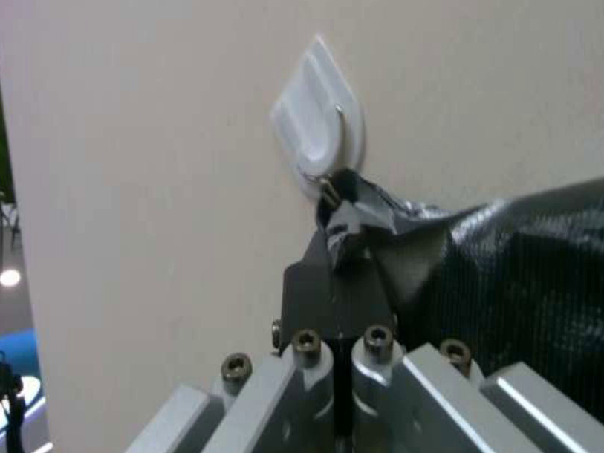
| measured depth of the point at x=62, y=255 (centimeters) | 47.8 |
| Euclidean the point at x=362, y=188–the point at x=302, y=44 (centimeters) | 7.6 |
| the point at x=197, y=370 observed depth (centimeters) | 25.2 |
| deeper object, the point at x=302, y=44 vs the point at x=114, y=288 | point at x=114, y=288 |
| camera depth of the point at x=240, y=162 (centimeters) | 21.8 |
| distance from camera to the point at x=362, y=188 (centimeters) | 14.2 |
| the point at x=180, y=356 distance from lens (centimeters) | 26.6 |
